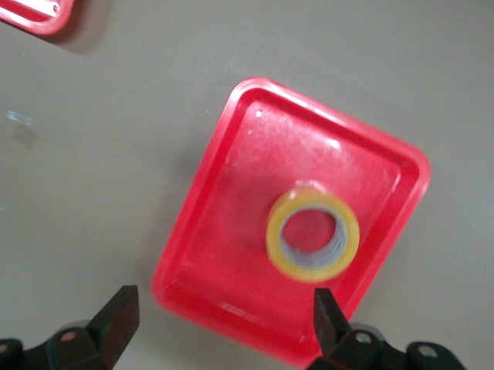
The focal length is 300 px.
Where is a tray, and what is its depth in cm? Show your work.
Pixel: (232, 223)
Edges: (236, 340), (341, 114)
Size in the image = √((341 − 236)² + (340 − 114)²) = 249 px
Physical size ≈ 33.0 cm
Distance = focal length × physical size ÷ size in the image = 300 × 33.0 ÷ 249 = 39.8 cm
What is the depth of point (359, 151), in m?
0.383
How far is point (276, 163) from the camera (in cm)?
39.4
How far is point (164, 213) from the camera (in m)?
0.417
